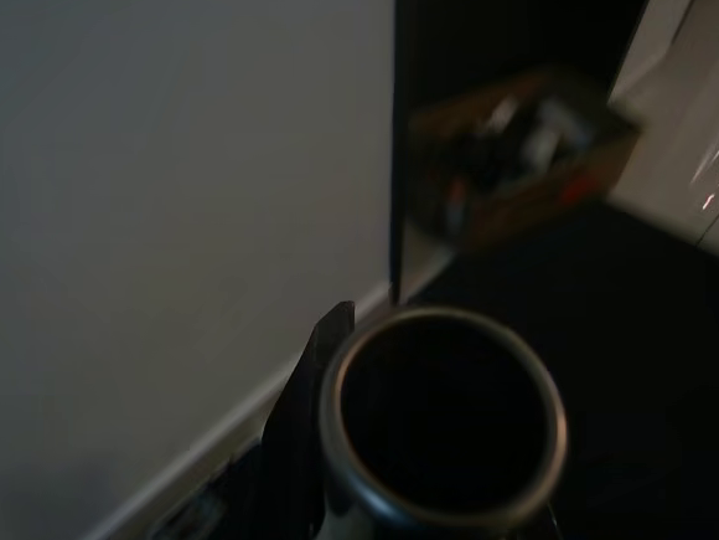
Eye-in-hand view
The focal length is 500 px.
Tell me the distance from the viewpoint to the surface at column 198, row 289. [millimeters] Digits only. 464
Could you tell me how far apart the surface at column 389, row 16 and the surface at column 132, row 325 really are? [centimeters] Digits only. 35.3
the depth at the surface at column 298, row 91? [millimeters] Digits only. 413
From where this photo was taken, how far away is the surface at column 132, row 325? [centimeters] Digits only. 42.8
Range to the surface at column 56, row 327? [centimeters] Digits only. 37.2
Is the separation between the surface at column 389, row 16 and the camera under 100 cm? Yep.
